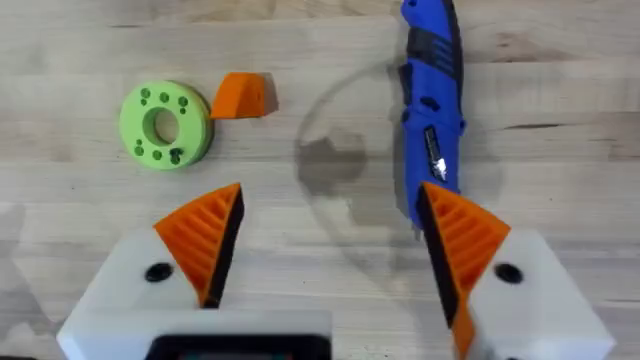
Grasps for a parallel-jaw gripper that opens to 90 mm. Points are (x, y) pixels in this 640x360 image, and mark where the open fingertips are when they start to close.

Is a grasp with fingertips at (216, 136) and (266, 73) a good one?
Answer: Yes

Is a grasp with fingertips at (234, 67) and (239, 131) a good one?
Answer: Yes

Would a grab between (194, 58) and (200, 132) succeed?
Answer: No

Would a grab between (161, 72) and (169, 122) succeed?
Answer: Yes

